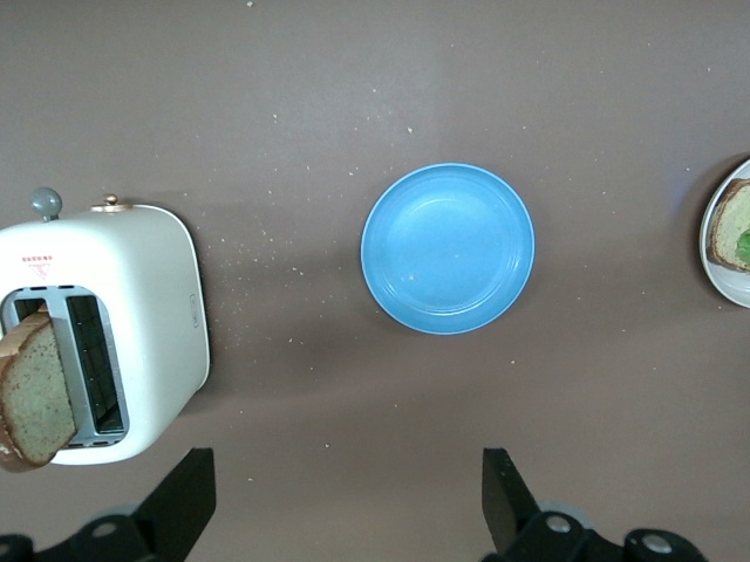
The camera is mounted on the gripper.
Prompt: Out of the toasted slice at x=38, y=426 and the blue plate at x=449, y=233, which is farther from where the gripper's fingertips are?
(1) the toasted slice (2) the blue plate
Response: (2)

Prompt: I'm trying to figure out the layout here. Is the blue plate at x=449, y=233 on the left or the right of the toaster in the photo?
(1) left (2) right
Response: (2)

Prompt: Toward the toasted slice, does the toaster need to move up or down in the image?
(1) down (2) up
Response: (1)

